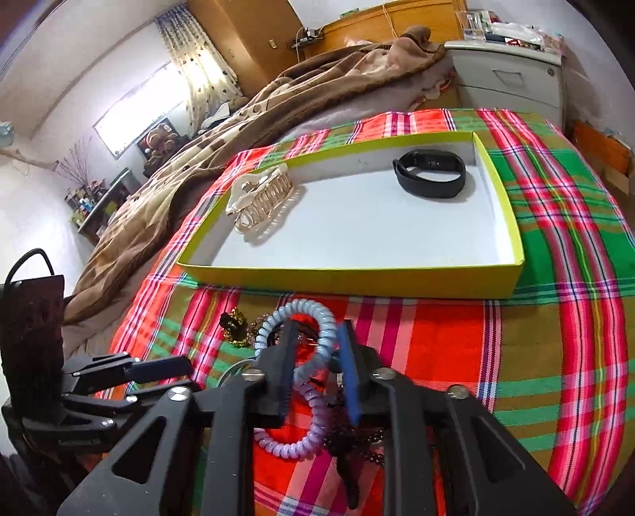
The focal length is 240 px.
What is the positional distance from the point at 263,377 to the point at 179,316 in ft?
0.614

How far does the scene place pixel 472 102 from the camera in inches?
21.98

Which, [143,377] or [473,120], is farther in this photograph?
[473,120]

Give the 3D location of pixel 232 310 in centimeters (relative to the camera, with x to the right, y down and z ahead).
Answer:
(-7.0, 3.7, 19.6)

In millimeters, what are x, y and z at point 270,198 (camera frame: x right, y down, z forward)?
(-46, -70, 242)

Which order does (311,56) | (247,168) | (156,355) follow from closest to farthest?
(156,355), (247,168), (311,56)

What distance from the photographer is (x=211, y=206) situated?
13.99 inches

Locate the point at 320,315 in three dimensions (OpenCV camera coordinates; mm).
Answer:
(3, 26, 132)

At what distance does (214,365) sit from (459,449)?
172 mm

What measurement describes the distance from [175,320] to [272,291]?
0.123 m

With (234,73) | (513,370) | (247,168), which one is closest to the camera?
(513,370)

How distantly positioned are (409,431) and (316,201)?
21.6cm

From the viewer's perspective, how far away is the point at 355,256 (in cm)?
17.4

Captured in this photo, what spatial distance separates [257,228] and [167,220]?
1.327 feet

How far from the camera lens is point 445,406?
6.2 centimetres

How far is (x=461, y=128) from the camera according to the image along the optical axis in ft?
0.728

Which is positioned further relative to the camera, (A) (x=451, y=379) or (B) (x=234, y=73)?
(B) (x=234, y=73)

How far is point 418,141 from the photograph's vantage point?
7.54 inches

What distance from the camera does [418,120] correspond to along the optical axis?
26.1 cm

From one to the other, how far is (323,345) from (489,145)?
258 millimetres

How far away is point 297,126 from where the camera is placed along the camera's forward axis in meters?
0.524

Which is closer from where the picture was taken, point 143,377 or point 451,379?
point 451,379

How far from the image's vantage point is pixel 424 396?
6.9 cm
